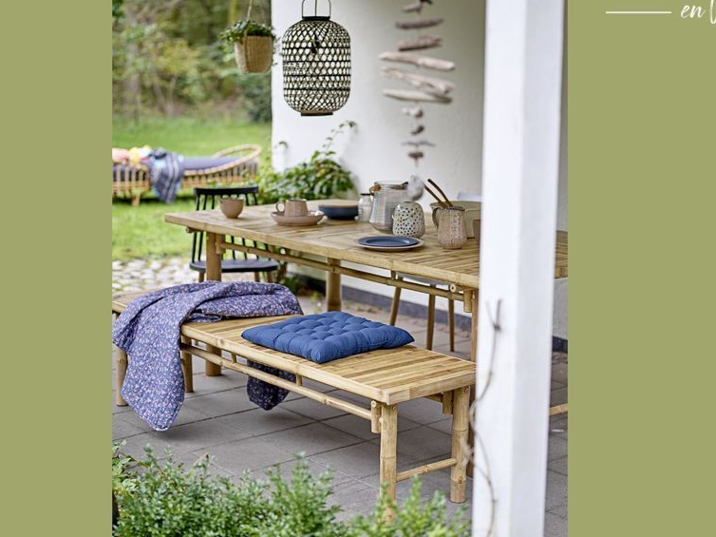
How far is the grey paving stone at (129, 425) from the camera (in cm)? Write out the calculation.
Opposite edges: (111, 431), (152, 431)
True size ~ 18.6 cm
Size in the image = 152 - 111 = 41 px
Focal length ~ 1080 px
Depth = focal length * true size / size in the image = 1080 * 18.6 / 41 = 490.0 cm
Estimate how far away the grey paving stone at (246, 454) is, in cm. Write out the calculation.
Opposite edges: (212, 465), (300, 452)
True size ~ 37.8 cm
Size in the image = sqrt((300 - 212)**2 + (465 - 452)**2) = 89 px
Depth = focal length * true size / size in the image = 1080 * 37.8 / 89 = 458.7 cm
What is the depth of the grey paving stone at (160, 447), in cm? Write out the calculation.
Opposite edges: (123, 442), (207, 452)
True size ~ 36.1 cm
Size in the image = sqrt((207 - 123)**2 + (452 - 442)**2) = 85 px
Depth = focal length * true size / size in the image = 1080 * 36.1 / 85 = 458.7 cm
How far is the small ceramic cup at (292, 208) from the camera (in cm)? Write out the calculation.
Opposite edges: (275, 207), (308, 207)
True size ~ 16.2 cm
Size in the image = 308 - 275 = 33 px
Depth = focal length * true size / size in the image = 1080 * 16.2 / 33 = 530.2 cm
